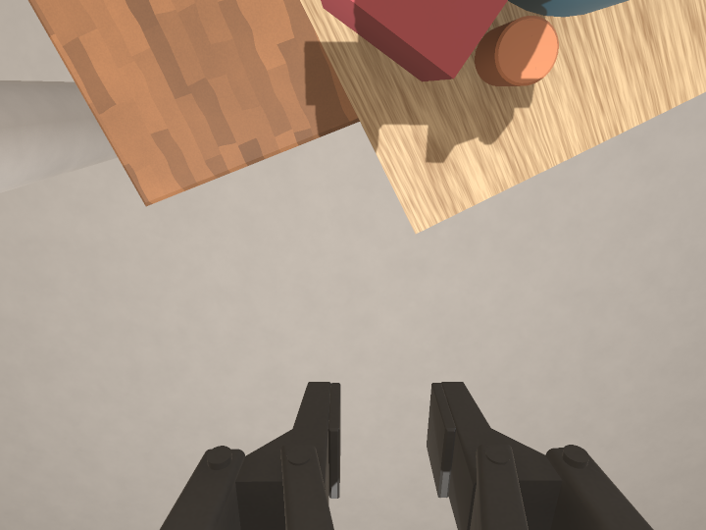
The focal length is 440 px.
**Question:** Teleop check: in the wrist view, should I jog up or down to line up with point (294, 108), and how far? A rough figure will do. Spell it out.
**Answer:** Seven centimetres up.

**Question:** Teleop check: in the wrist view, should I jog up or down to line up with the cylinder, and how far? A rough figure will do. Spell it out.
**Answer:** Nine centimetres up.

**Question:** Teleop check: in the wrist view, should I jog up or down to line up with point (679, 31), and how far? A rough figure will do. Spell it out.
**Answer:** Ten centimetres up.

